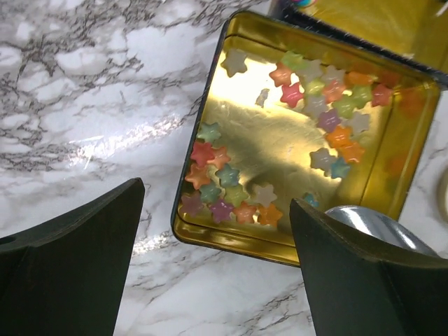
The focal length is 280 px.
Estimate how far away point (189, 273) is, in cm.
26.0
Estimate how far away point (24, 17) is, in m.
0.22
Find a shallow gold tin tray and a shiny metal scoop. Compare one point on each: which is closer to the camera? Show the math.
Shallow gold tin tray: at (269, 141), depth: about 24.7 cm
Shiny metal scoop: at (371, 222), depth: about 17.4 cm
Comparison: 17.4 < 24.7
Answer: shiny metal scoop
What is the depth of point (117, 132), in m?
0.24
